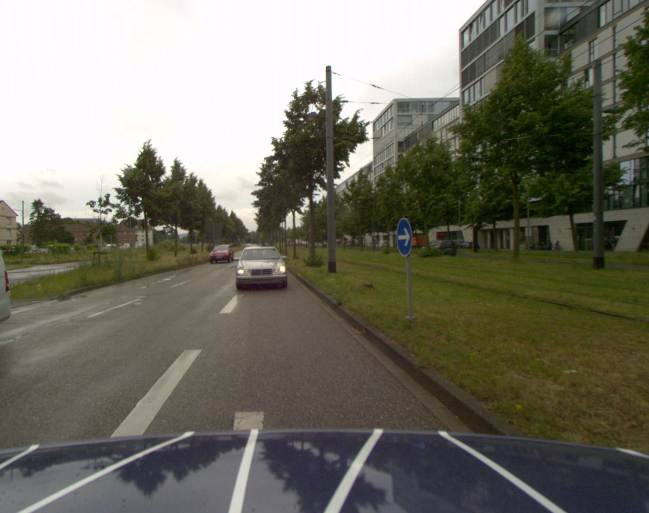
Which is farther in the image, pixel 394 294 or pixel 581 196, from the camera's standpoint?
pixel 581 196

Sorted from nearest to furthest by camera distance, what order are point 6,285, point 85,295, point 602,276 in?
point 6,285
point 85,295
point 602,276

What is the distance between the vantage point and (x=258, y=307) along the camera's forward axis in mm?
9551

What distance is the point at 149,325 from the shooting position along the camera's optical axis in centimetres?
731

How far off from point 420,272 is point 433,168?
599 inches

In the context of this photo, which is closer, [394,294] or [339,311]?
[339,311]

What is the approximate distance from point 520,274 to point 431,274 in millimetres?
3144

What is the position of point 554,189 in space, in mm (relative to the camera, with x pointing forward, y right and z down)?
(32367, 17187, -5240)

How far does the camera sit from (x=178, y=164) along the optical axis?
38.0 meters

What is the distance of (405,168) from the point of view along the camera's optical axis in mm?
31047

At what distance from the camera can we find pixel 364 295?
32.0 ft

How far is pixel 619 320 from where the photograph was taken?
7801 millimetres

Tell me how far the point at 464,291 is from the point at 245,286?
21.4ft

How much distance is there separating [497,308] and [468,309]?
0.74 metres

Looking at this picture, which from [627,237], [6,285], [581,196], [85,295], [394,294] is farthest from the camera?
[627,237]

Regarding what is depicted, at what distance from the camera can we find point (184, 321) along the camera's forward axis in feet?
25.3

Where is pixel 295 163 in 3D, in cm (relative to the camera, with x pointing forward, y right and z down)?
(1861, -167, -473)

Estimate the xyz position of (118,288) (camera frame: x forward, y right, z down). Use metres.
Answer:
(14.62, -9.05, 1.41)

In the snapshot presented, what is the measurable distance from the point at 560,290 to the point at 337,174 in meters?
10.8

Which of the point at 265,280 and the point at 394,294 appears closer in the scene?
the point at 394,294

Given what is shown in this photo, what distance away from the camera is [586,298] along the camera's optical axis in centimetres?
1031

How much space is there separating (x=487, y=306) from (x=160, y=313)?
7712 millimetres

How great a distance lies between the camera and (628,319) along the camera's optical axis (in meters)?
7.75
